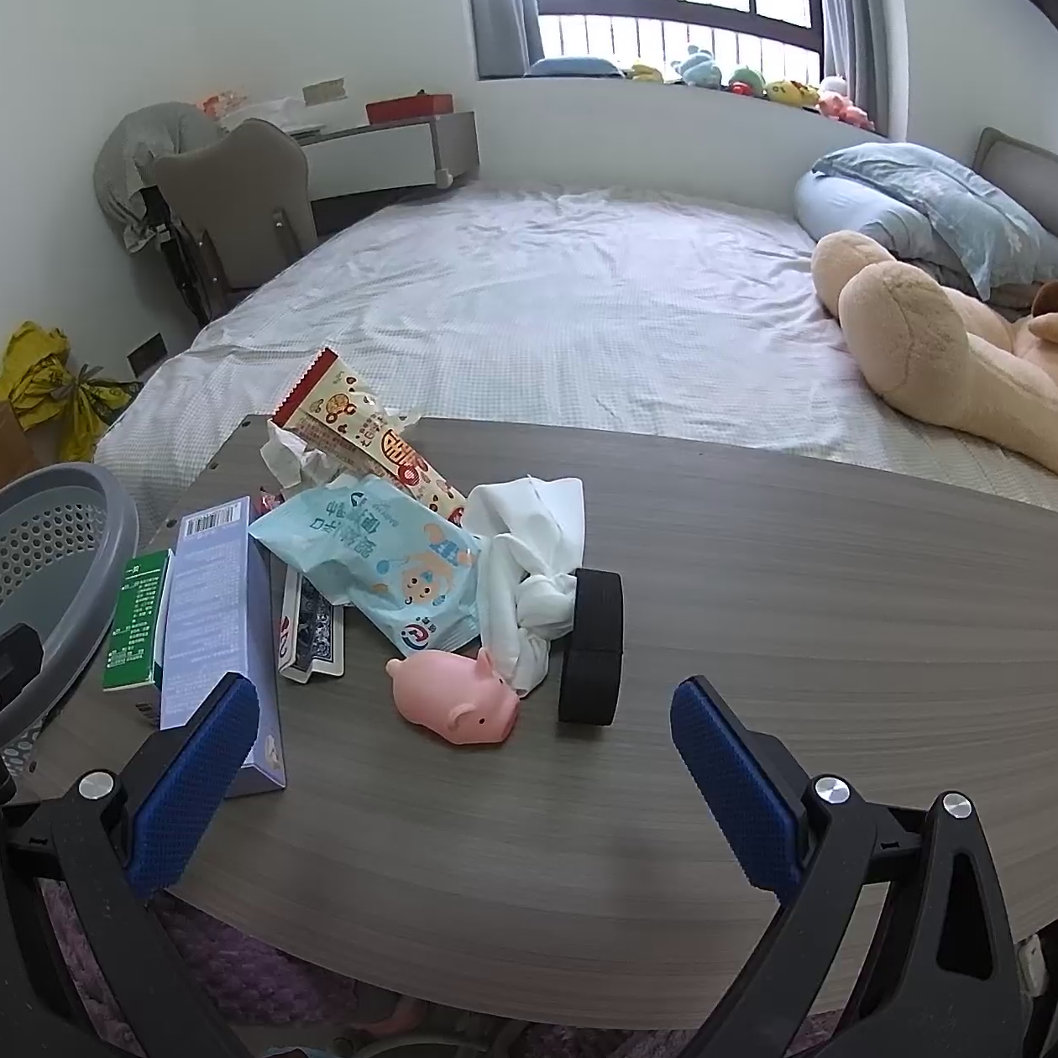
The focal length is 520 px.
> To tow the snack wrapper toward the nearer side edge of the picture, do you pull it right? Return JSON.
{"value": "no"}
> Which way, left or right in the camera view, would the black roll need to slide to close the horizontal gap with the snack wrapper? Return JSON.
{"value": "left"}
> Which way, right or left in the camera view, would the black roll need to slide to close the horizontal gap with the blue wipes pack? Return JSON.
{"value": "left"}
